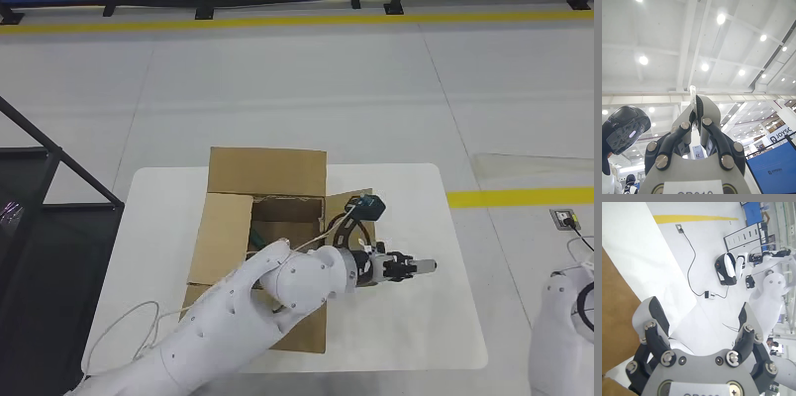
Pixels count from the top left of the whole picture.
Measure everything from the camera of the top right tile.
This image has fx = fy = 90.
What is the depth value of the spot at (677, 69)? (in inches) Approx. 169.5 in.
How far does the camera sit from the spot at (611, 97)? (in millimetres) Approx. 3462 mm.
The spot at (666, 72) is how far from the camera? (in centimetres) Approx. 427.5 cm.
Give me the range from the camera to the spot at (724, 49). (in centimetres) Approx. 421.0 cm.
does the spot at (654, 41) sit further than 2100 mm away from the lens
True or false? True.
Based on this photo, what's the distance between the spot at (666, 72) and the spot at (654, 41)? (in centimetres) Approx. 135.9 cm.
